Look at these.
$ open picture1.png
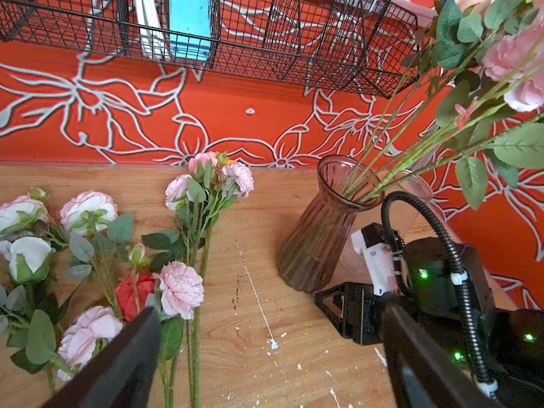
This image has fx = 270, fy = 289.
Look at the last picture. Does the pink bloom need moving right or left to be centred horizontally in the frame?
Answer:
right
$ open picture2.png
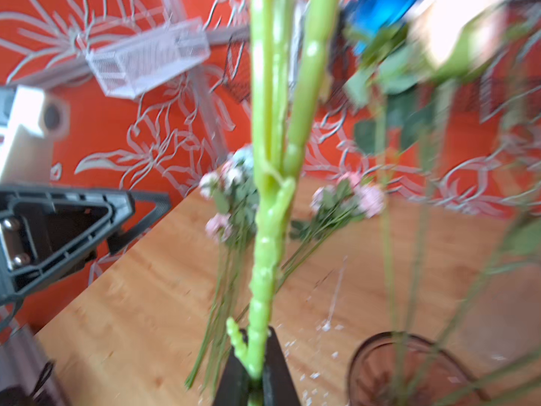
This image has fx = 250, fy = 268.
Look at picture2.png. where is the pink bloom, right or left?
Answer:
right
